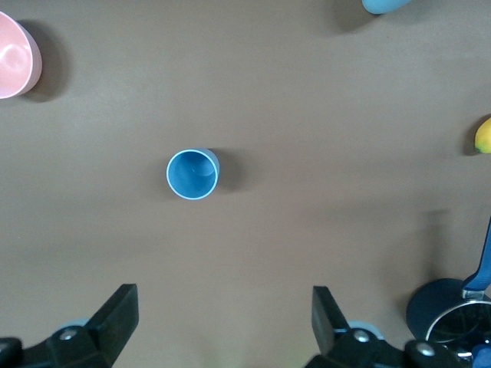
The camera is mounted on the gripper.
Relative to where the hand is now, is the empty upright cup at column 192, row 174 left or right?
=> left
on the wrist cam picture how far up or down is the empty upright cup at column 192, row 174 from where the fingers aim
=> up 3.4cm
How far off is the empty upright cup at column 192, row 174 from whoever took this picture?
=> 55.3cm
